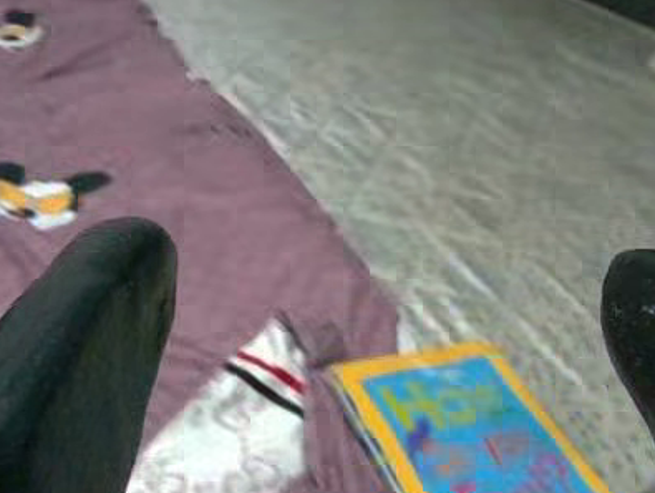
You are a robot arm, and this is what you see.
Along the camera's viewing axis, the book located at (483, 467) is 46 centimetres out.
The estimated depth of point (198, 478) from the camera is 42 centimetres.
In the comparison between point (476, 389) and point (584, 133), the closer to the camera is point (476, 389).
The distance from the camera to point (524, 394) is 54 centimetres.
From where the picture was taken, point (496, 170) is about 87 centimetres away.
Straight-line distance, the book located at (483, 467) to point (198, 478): 19 centimetres.
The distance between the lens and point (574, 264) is 71 centimetres.
